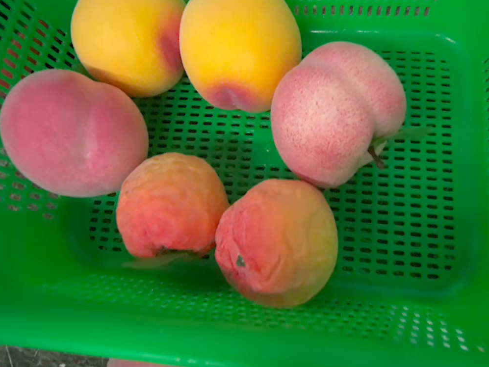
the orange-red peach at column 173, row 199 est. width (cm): 6
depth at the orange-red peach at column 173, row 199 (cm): 19
